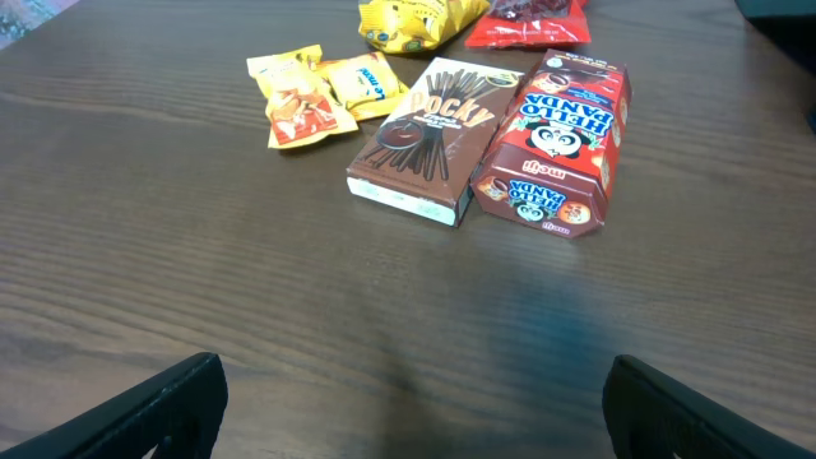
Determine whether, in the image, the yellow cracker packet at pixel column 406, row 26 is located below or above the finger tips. Above.
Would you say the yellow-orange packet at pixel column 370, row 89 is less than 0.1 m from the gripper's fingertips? No.
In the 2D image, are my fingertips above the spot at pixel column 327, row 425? Yes.
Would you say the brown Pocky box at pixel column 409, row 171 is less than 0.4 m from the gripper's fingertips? Yes.
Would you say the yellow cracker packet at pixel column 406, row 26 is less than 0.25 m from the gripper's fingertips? No.
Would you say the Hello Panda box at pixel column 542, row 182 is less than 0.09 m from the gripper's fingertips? No.
